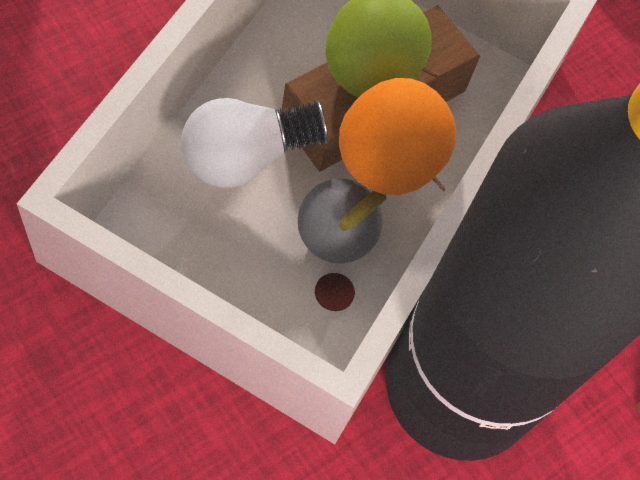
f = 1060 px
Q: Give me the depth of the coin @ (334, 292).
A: Around 616 mm.
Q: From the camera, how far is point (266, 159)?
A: Around 589 mm.
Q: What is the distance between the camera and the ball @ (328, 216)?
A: Around 587 mm.
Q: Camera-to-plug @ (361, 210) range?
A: Around 579 mm.
